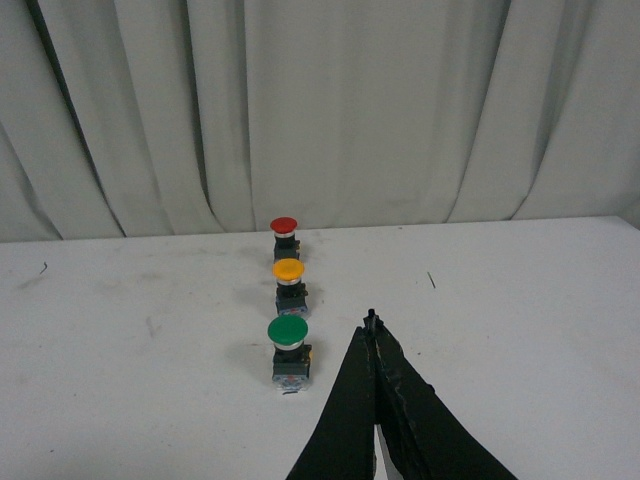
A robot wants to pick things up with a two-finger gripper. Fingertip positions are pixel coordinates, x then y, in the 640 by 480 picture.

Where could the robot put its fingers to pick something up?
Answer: [[259, 353], [319, 346]]

